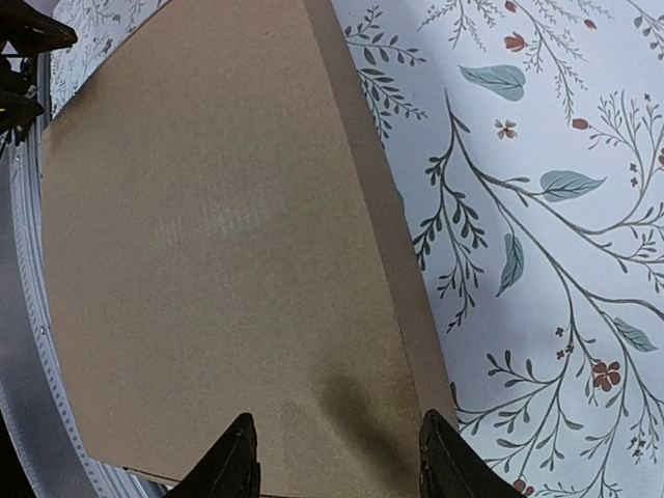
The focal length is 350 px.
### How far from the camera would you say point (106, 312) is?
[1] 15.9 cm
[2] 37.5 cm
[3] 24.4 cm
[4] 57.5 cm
1

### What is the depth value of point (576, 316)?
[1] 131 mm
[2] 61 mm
1

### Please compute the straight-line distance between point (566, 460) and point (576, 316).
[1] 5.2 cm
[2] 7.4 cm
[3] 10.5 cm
2

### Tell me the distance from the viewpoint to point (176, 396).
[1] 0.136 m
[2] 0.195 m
1

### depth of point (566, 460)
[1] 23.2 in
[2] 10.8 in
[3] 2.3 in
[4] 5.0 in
4

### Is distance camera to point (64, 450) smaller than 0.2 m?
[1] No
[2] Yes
1

